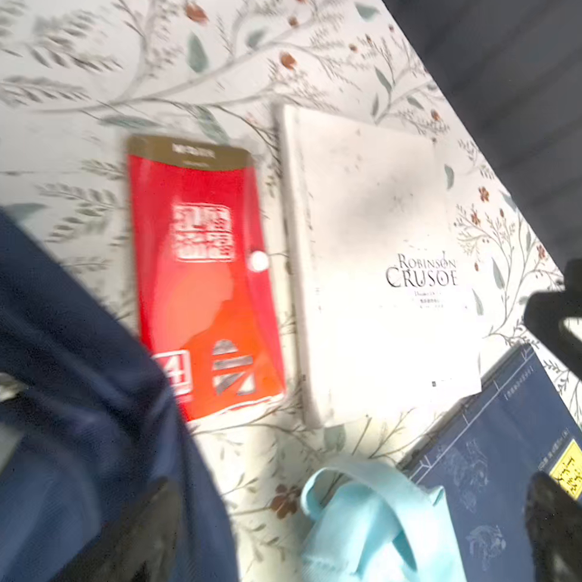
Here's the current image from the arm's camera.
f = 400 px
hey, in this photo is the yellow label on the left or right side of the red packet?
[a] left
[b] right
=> b
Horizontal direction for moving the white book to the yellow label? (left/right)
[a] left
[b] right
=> b
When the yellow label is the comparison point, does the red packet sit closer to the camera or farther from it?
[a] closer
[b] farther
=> a
